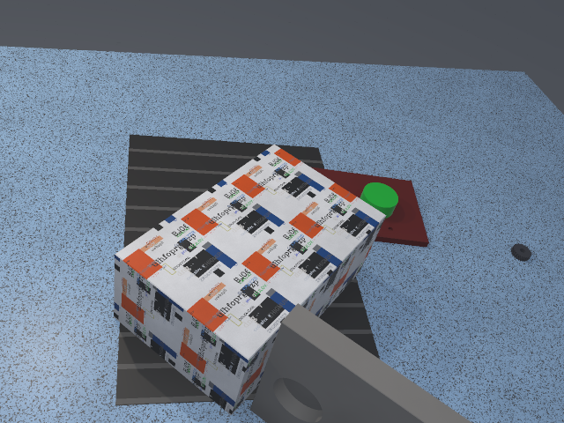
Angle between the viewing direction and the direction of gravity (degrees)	46
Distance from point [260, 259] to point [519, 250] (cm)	40.3
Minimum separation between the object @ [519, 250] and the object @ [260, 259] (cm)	22.8
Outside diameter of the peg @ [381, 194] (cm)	4.7
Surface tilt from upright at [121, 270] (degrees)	0
